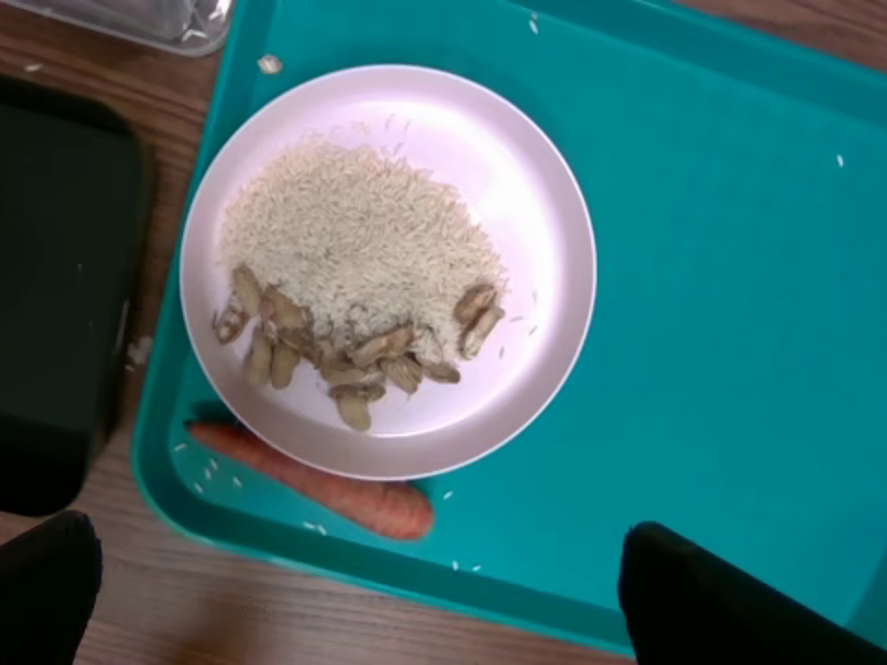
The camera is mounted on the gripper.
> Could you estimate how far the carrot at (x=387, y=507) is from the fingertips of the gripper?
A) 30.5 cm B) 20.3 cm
B) 20.3 cm
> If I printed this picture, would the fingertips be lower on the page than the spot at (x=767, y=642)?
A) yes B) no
B) no
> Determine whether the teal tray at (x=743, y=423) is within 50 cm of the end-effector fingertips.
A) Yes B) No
A) Yes
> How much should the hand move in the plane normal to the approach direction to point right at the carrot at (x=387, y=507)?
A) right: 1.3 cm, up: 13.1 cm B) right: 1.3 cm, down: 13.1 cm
B) right: 1.3 cm, down: 13.1 cm
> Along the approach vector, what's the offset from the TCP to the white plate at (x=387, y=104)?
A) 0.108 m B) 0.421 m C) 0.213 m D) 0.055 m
C) 0.213 m
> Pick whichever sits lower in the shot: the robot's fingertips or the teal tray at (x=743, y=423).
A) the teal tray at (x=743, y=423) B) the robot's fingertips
B) the robot's fingertips
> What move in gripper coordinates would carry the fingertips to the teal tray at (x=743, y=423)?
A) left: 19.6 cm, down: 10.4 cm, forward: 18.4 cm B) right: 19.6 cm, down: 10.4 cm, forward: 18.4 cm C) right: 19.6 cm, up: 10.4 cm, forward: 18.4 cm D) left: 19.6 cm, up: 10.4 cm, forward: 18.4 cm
B) right: 19.6 cm, down: 10.4 cm, forward: 18.4 cm
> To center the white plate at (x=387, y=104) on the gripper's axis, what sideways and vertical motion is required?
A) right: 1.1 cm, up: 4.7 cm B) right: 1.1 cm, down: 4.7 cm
A) right: 1.1 cm, up: 4.7 cm
